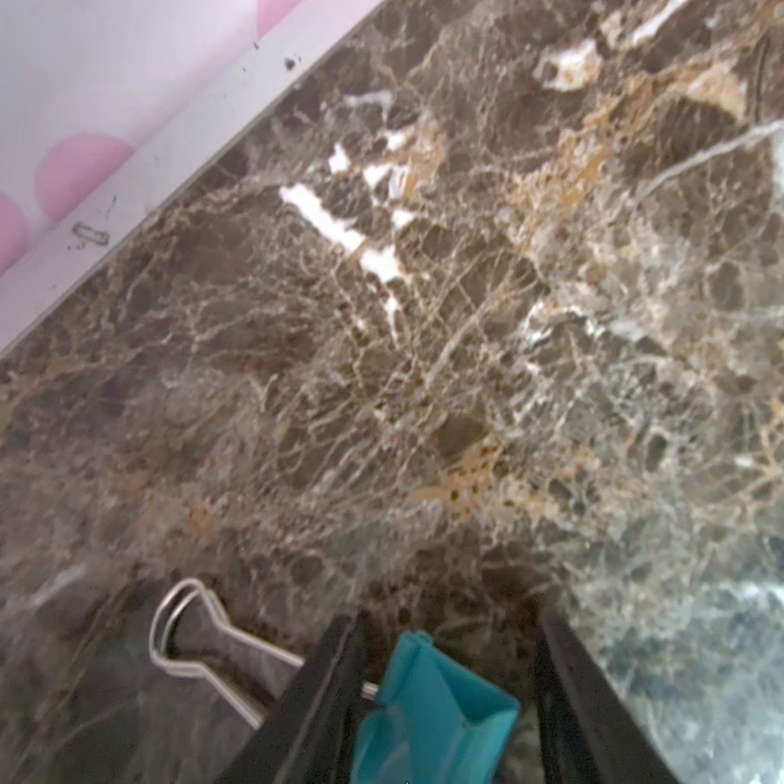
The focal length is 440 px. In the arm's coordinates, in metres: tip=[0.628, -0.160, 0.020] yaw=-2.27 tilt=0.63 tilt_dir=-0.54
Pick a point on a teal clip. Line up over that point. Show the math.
Teal clip: pixel (433, 705)
Spot straight below the gripper: (448, 639)
Offset right in the image ≈ -0.001 m
Offset up in the image ≈ -0.008 m
Image right, in the arm's axes = (cos(yaw), sin(yaw)) = (cos(-2.27), sin(-2.27)) = (-0.644, -0.765)
Image up, in the arm's axes = (-sin(yaw), cos(yaw)) = (0.765, -0.644)
Move = offset right × image right + offset up × image up = -0.001 × (-0.644, -0.765) + (-0.008) × (0.765, -0.644) = (-0.005, 0.006) m
Target = tip + move = (0.628, -0.160) + (-0.005, 0.006) = (0.623, -0.154) m
Distance to move = √((-0.005)² + 0.006²) = 0.008 m
Lined up already (within 0.02 m)? 0.008 < 0.02, so yes
